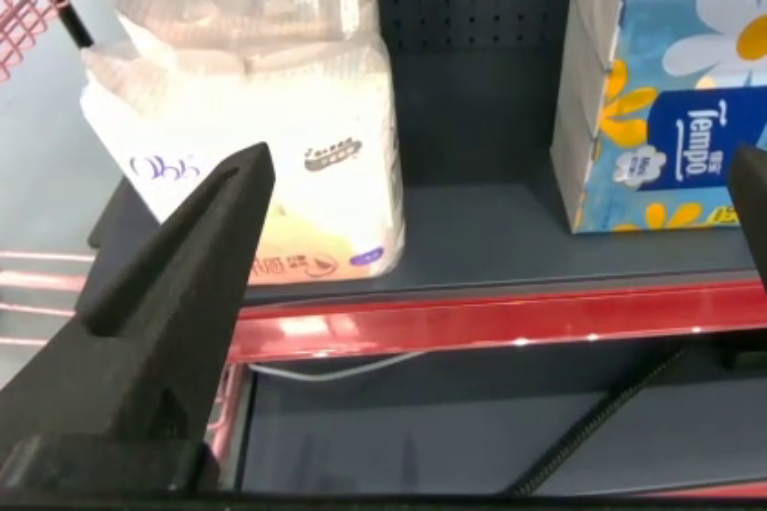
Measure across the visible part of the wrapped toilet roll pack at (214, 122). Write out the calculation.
Actual size: about 15.5 cm
Endpoints: (95, 130), (393, 111)
Size in the image = sqrt((393 - 95)^2 + (130 - 111)^2) = 299 px
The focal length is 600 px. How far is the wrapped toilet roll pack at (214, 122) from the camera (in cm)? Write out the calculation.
Depth = focal length * actual size / size in the image = 600 * 15.5 / 299 = 31.1 cm
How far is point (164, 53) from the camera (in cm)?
32.7
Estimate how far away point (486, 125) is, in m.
0.487
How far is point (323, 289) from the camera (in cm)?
38.8
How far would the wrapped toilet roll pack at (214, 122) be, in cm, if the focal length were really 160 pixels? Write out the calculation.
Depth = focal length * actual size / size in the image = 160 * 15.5 / 299 = 8.3 cm
